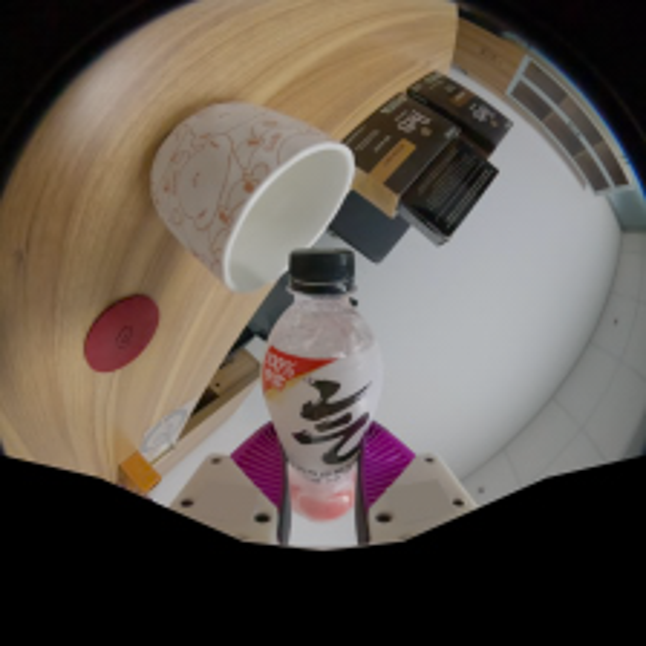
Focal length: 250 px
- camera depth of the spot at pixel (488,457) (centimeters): 153.8
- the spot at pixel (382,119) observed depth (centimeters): 22.6
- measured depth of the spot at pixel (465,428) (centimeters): 152.3
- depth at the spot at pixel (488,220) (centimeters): 123.2
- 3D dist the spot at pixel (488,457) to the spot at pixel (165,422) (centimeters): 225.6
